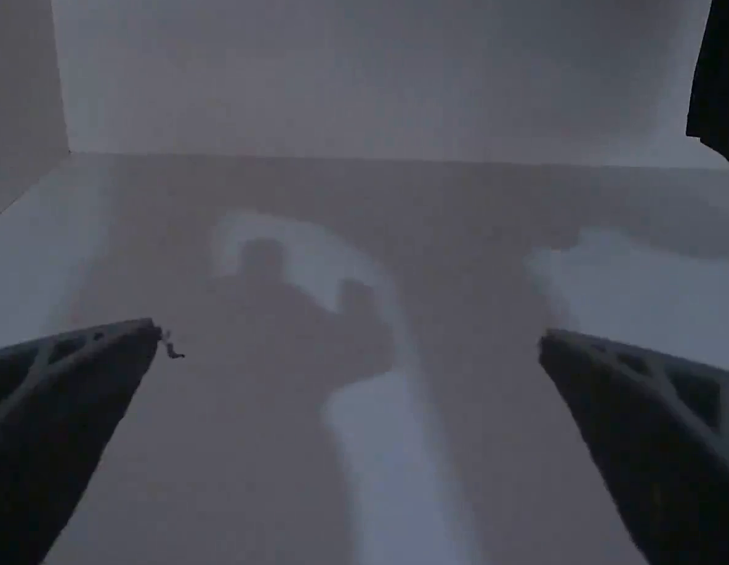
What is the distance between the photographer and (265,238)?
20.68 inches

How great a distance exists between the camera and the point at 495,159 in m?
0.704

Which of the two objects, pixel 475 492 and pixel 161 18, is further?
pixel 161 18

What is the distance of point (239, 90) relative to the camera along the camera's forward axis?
2.108 ft

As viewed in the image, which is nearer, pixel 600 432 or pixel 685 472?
pixel 685 472

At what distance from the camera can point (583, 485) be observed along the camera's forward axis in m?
0.321

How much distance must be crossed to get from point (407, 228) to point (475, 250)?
6.7 cm

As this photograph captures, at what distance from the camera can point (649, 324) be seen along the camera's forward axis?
442 mm

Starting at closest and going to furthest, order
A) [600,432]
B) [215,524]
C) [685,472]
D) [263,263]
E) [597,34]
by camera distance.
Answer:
[685,472] → [600,432] → [215,524] → [263,263] → [597,34]

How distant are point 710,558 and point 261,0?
632 millimetres

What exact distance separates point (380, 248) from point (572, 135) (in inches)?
12.72

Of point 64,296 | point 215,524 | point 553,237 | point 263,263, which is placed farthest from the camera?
point 553,237

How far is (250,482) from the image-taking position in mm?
313

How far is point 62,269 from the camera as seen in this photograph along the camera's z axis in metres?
0.460

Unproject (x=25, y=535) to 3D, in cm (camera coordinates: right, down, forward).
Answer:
(-4.4, 3.5, 7.8)

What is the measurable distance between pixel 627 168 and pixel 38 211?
2.150 ft

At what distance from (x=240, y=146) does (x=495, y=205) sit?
29.8 cm

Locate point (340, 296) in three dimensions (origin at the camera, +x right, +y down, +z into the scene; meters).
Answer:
(-0.017, 0.013, 0.456)

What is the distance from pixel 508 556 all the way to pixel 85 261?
0.373 m

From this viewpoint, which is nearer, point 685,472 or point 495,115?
point 685,472

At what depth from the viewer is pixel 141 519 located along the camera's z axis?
11.38 inches

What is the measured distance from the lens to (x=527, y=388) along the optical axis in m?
0.382

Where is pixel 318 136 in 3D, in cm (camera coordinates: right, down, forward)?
(-5.2, -16.3, 67.8)
